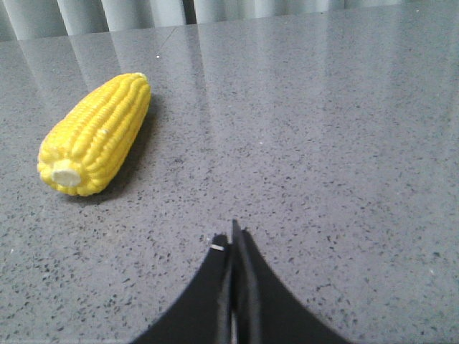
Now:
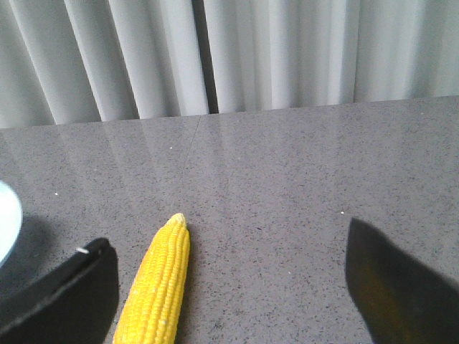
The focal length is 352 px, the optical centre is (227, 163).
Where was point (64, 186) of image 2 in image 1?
[16, 77]
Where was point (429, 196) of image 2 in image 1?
[429, 59]
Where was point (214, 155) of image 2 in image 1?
[188, 49]
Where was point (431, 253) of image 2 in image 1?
[432, 95]
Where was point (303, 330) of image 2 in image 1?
[280, 157]
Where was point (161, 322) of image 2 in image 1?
[101, 131]
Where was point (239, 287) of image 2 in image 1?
[207, 132]
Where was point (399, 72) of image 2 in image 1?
out of view
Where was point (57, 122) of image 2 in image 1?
[18, 39]
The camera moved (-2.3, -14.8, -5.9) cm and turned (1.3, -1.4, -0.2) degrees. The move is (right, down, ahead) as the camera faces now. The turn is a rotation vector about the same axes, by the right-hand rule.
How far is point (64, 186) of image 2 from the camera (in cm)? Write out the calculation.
Match in image 1: (16, 77)
Lens distortion: small
With the camera's turn undone = (16, 77) rotated by (-1.3, 1.4, 0.2) degrees = (29, 86)
Disparity in y = 86 - 186 = -100 px
Pixels from centre = 86 - 163 = -77 px
Depth = (focal length * move down - pixels from centre * move ahead) / disparity = (352 * (-14.8) - (-77) * (-5.9)) / (-100) = (-5209.6 - 454.3) / (-100) = -5663.9 / (-100) = 56.6 cm
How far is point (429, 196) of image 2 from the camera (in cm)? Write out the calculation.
Match in image 1: (429, 59)
Lens distortion: small
With the camera's turn undone = (429, 59) rotated by (-1.3, 1.4, 0.2) degrees = (440, 67)
Disparity in y = 67 - 196 = -129 px
Pixels from centre = 67 - 163 = -96 px
Depth = (focal length * move down - pixels from centre * move ahead) / disparity = (352 * (-14.8) - (-96) * (-5.9)) / (-129) = (-5209.6 - 566.4) / (-129) = -5776 / (-129) = 44.8 cm
